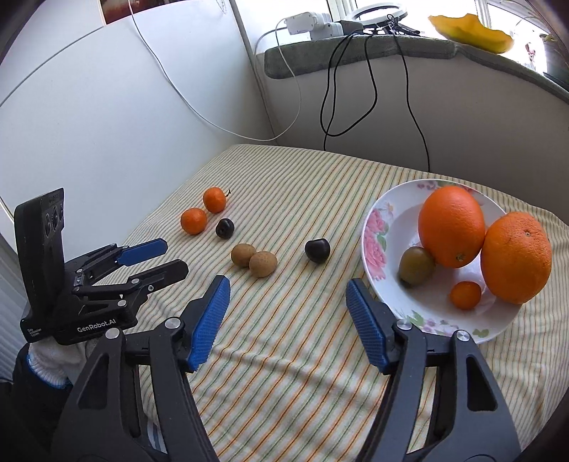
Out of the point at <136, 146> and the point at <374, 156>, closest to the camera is the point at <136, 146>.
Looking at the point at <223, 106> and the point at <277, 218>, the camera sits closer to the point at <277, 218>.
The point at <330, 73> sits 0.36 meters from the camera.
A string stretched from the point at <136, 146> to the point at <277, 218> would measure 0.30 meters.
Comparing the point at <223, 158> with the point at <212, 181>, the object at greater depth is the point at <223, 158>.
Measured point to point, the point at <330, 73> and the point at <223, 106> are 0.25 meters apart.
